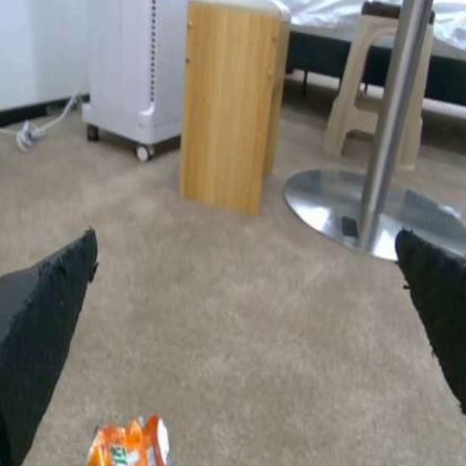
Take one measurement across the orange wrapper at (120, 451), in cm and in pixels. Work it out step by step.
Real span ≈ 8.9 cm
Edge pixels: (88, 453), (169, 450)
Apparent span = √((169 - 88)² + (453 - 450)²) = 81 px
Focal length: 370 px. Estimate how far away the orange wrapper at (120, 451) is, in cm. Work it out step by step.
Depth = focal length · real span / apparent span = 370 · 8.9 / 81 = 40.7 cm
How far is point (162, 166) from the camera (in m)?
1.24
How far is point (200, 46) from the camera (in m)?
0.92
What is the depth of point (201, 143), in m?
1.00
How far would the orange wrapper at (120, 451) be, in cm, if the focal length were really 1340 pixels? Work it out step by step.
Depth = focal length · real span / apparent span = 1340 · 8.9 / 81 = 147.2 cm
